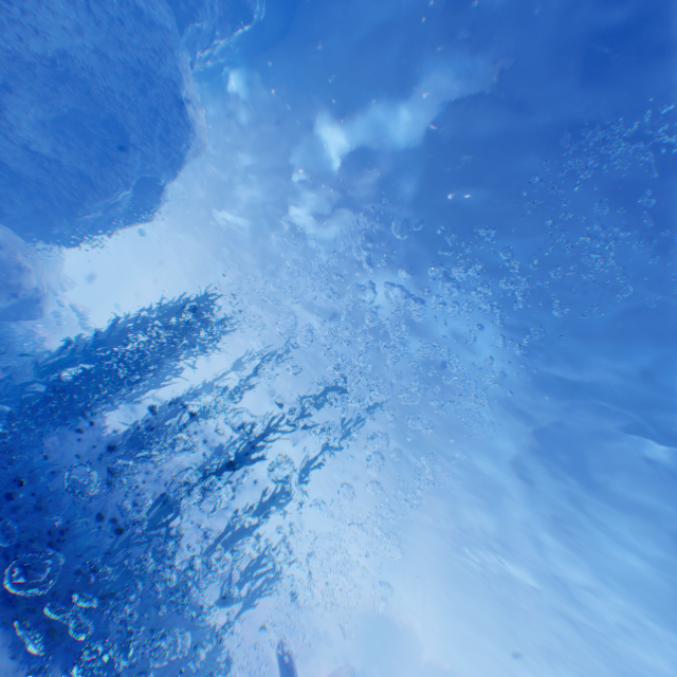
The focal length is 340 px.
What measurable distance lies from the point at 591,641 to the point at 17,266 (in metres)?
28.7

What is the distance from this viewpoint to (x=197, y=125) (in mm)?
11281

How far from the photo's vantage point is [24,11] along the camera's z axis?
7.59 meters

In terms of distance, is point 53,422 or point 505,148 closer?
point 53,422

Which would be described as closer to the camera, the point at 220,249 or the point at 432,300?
the point at 432,300

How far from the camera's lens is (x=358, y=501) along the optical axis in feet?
113

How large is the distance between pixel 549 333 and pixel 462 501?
1292 cm

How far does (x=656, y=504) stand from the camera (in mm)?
10352

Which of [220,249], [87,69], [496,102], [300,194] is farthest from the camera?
[220,249]

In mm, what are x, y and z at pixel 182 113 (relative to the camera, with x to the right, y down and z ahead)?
(-4966, -7154, 10773)

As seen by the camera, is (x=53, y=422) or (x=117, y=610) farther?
(x=117, y=610)

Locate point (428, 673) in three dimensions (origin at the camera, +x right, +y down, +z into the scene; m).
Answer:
(7.31, 27.08, 27.38)

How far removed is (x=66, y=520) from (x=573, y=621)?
2288cm

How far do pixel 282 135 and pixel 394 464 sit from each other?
20.1 m

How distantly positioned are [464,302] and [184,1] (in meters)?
12.4

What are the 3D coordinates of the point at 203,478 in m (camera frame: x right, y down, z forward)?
(-3.13, 3.25, 7.84)

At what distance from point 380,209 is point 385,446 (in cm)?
1578

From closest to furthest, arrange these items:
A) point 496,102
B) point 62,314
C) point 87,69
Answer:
1. point 496,102
2. point 87,69
3. point 62,314

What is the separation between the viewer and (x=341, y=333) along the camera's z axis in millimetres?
18719

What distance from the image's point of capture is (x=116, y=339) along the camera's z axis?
900 centimetres

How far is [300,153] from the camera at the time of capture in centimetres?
1344

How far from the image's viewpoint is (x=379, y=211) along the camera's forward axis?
39.7ft

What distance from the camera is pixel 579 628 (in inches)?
677
